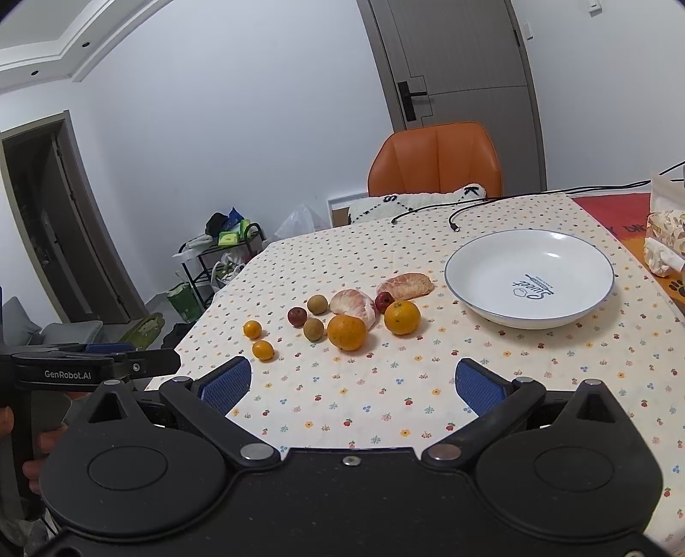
Input: open gripper how much for the orange? Reply in plain English.
Output: 4.1cm, roughly.
Input: Find the depth of the orange. Reply in plain English.
Output: Maybe 33.7cm.
Input: How far back from the lens is the empty plate? Reply in plain English.
Output: That's 36.3cm.
